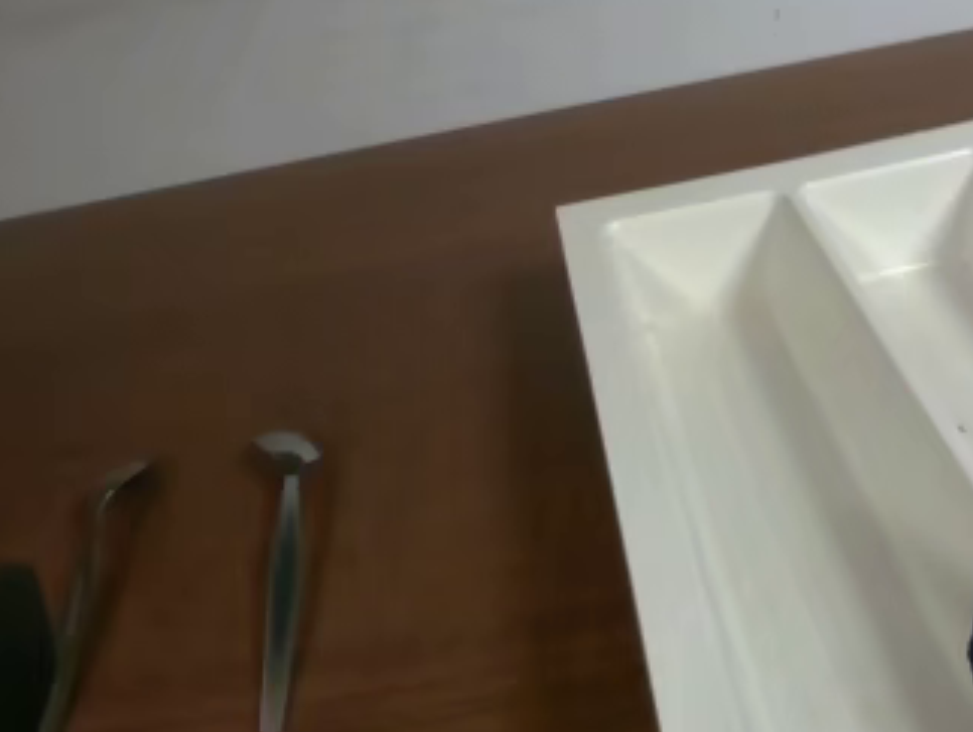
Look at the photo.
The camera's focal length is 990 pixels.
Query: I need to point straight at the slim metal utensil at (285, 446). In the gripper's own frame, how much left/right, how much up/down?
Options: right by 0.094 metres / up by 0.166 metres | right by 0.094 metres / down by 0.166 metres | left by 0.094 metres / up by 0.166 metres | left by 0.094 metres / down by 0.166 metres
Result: left by 0.094 metres / down by 0.166 metres
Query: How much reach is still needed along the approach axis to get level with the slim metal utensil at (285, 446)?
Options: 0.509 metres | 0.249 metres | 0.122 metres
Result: 0.249 metres
